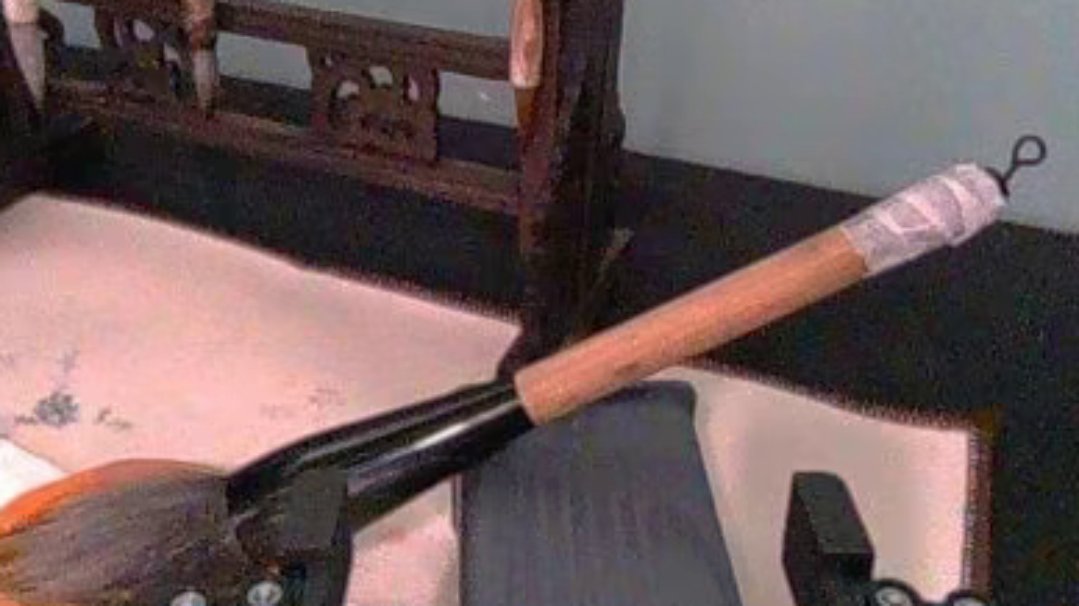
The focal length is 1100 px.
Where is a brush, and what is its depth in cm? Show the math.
Location: (109, 554)
Edge pixels: (13, 597), (978, 233)
Size in the image = sqrt((978 - 13)^2 + (597 - 233)^2) = 1031 px
True size ≈ 22.8 cm
Depth = focal length * true size / size in the image = 1100 * 22.8 / 1031 = 24.3 cm
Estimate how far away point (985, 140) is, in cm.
46.2
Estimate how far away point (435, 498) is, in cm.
31.0
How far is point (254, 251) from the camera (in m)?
0.429
